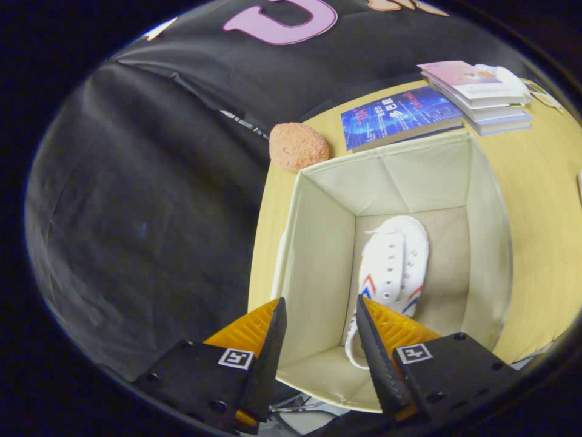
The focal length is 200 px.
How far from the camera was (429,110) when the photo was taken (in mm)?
276

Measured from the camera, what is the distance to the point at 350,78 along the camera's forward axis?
0.504 m

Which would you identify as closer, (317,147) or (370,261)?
(370,261)

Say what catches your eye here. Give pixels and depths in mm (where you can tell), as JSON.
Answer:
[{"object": "pale yellow wooden desk", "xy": [534, 200]}, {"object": "blue book", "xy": [398, 115], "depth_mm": 326}]

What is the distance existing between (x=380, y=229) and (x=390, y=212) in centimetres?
4.9

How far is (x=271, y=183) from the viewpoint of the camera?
2.025 ft

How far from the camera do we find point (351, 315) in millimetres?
284

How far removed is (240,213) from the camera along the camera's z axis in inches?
28.14

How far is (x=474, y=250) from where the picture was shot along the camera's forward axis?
0.169 m

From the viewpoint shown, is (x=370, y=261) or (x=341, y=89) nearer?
(x=370, y=261)

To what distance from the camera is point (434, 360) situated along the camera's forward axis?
1.69 inches

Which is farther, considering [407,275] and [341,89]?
[341,89]

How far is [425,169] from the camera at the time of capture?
0.167 metres

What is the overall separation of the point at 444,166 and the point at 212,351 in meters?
0.246

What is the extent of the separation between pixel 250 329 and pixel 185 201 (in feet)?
1.890

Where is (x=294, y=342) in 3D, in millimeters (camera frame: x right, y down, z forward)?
(-2, 164, 191)

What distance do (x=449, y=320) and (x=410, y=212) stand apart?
20.7 centimetres

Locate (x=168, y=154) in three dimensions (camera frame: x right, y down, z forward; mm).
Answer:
(-400, -234, 520)
